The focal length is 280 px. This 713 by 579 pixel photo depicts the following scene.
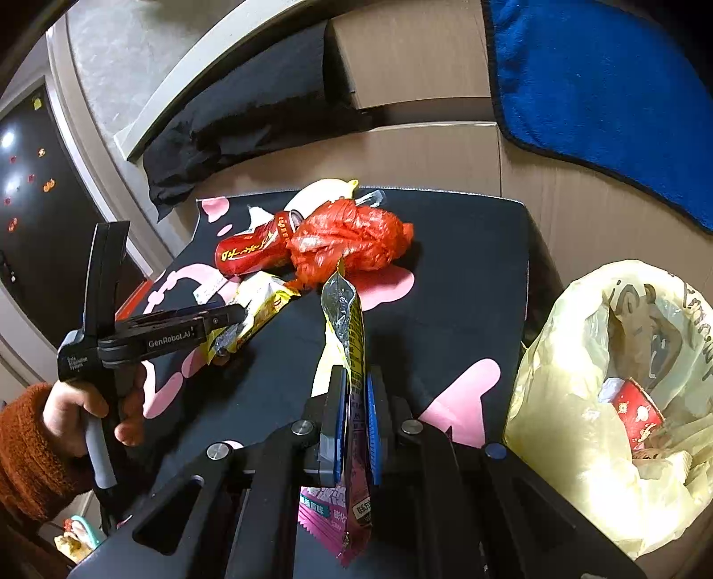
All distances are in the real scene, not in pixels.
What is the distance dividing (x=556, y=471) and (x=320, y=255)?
0.22 meters

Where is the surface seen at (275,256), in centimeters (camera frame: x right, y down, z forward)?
(-8.2, -4.7, 27.1)

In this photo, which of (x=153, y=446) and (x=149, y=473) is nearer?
(x=149, y=473)

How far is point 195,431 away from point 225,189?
48.3 centimetres

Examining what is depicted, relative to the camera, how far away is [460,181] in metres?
0.28

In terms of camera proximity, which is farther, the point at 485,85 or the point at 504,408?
the point at 485,85

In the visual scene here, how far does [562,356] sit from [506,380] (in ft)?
0.13

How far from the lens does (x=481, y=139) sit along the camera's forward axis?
229 mm

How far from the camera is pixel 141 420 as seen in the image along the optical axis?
0.526ft

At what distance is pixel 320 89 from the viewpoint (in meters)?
0.22

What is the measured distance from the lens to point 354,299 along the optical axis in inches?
5.20

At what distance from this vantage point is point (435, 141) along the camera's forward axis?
0.847 feet

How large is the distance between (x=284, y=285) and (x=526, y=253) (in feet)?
0.76

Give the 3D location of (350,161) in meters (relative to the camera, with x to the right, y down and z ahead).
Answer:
(-0.005, -0.188, 0.332)

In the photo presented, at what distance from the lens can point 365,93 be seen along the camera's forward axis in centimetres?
24.6

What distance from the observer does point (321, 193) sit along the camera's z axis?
0.35 metres

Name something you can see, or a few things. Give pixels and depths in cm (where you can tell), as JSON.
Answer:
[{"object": "magnet-dotted dark door", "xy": [31, 177]}, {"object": "open trash bag", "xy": [574, 356], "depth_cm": 12.5}, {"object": "blue towel", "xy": [601, 89]}, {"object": "pink-and-yellow wrapper", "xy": [352, 338], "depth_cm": 12.2}]

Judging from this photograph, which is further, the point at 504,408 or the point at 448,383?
the point at 448,383
